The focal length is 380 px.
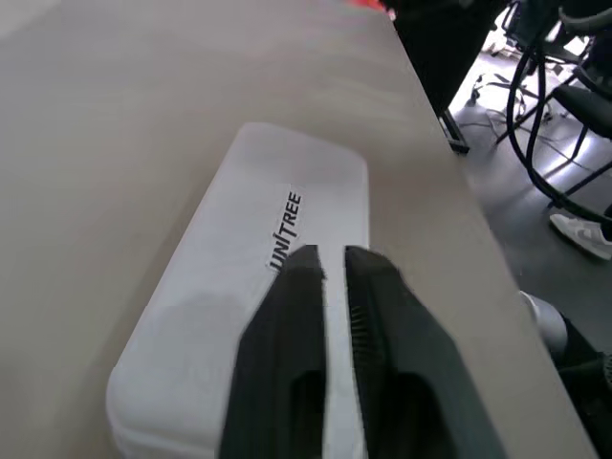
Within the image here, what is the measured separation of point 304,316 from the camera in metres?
0.070

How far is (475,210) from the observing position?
0.286 m

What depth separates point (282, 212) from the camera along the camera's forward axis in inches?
6.92

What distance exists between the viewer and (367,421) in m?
0.068

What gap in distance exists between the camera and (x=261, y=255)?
15.4 cm

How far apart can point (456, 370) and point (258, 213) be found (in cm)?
12.2

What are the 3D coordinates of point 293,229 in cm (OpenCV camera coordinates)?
(-0.6, -0.1, 16.9)

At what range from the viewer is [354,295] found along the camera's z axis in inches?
3.00

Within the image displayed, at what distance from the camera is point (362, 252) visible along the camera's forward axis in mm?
88

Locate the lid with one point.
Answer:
(239, 287)

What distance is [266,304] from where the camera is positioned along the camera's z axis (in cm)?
7.7

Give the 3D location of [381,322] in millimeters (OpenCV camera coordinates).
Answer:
(13, 16, 66)

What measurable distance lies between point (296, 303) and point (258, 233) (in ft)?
0.301
